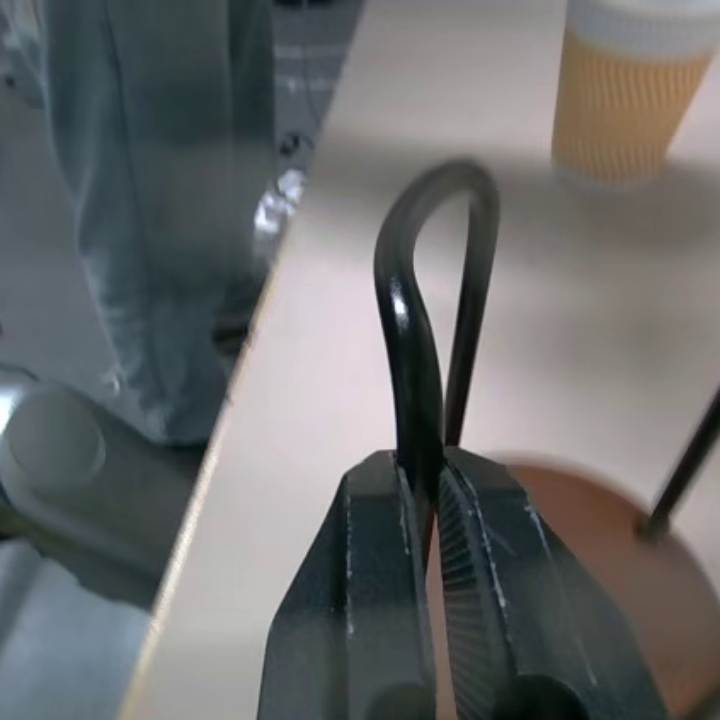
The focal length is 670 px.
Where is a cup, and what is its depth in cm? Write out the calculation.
Pixel: (635, 55)
Edge pixels: (558, 81), (694, 96)
Apparent size = √((694 - 558)² + (96 - 81)²) = 137 px
Actual size ≈ 6.1 cm
Depth = focal length · actual size / apparent size = 670 · 6.1 / 137 = 29.8 cm
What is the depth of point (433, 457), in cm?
9.1
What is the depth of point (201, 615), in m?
0.20
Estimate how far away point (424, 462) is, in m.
0.09
